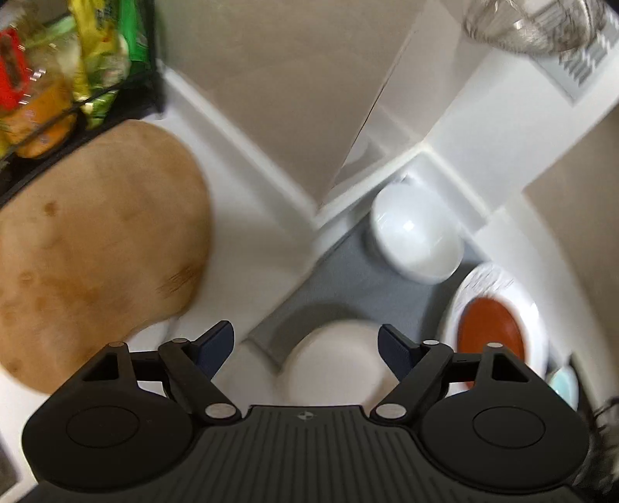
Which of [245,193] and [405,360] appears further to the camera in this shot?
[245,193]

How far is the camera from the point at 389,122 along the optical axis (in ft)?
0.70

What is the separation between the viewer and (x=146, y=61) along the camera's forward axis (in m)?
0.23

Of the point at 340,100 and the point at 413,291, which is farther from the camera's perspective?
the point at 413,291

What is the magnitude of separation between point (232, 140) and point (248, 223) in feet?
0.30

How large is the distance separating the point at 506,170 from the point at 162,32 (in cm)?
45.7

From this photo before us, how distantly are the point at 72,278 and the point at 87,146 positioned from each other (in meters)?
0.17

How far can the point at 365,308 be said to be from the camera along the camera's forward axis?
29.3 cm

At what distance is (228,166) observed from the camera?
12.23 inches

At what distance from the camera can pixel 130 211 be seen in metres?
0.25

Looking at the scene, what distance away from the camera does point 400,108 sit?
20.6 cm

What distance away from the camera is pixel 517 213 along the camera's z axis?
16.20 inches

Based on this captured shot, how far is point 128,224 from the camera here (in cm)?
24.8

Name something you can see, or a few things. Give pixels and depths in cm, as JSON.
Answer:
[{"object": "white bowl", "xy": [416, 236], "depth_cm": 29.1}, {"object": "red-brown plate", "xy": [491, 329], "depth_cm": 31.4}, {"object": "cream bowl", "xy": [333, 364], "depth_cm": 24.2}, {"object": "round wooden board", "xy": [89, 248], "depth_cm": 22.7}]

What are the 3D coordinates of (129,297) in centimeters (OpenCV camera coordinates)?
(-16.1, 3.5, 22.6)

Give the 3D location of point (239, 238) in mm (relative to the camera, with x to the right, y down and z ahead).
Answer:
(-71, -21, 295)

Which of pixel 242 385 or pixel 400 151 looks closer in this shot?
pixel 242 385

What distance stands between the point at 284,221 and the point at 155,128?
0.675ft
